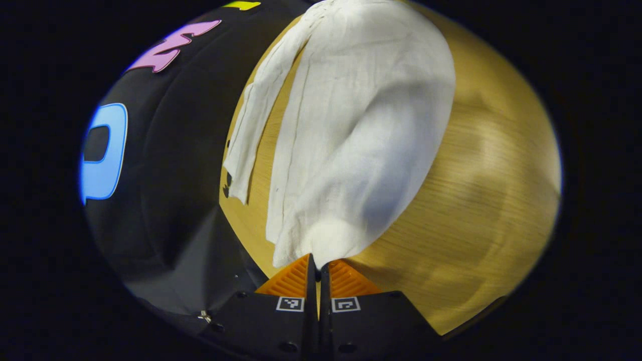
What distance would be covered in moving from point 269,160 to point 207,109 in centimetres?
37.0

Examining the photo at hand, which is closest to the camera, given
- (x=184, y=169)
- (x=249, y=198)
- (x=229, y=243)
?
(x=249, y=198)

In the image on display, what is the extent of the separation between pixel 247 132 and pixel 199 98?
27.4 cm

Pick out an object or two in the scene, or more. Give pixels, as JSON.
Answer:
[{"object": "trousers", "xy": [361, 125]}]

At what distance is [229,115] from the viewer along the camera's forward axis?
0.453 meters

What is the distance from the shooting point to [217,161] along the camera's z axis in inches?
18.99

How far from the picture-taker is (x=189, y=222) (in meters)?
0.398

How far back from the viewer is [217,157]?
1.560 feet

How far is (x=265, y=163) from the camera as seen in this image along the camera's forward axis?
258 millimetres

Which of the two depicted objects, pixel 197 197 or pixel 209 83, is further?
pixel 197 197

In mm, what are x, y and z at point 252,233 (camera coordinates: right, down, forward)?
(-143, 118, 300)

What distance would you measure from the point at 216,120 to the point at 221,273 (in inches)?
23.75

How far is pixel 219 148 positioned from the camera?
1.542 feet

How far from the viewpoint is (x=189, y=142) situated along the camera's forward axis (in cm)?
35.1

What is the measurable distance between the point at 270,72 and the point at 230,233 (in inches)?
23.82

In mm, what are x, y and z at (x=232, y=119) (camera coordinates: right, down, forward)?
(-310, -257, 463)

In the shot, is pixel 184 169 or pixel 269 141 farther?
pixel 184 169

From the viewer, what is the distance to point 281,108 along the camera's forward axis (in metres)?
0.232
